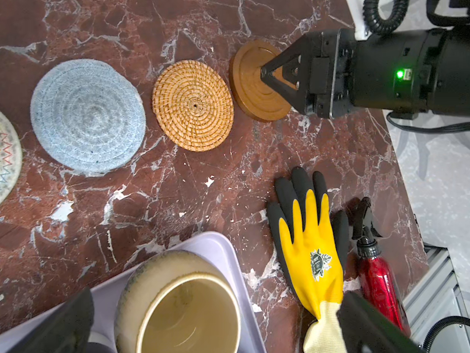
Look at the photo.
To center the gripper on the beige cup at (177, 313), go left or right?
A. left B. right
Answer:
A.
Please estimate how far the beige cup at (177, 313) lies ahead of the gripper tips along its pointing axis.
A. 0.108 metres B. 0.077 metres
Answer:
A.
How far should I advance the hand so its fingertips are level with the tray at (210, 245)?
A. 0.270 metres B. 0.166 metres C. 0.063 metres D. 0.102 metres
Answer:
B.
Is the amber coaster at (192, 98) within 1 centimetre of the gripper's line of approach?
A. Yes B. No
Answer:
B.
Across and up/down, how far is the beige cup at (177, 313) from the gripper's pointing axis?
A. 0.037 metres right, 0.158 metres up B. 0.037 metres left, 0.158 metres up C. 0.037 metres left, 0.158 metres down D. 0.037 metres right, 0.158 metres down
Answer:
C.
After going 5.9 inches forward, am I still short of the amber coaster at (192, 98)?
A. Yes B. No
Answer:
A.
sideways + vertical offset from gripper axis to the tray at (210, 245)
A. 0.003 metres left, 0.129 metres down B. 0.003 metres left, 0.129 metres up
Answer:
A.
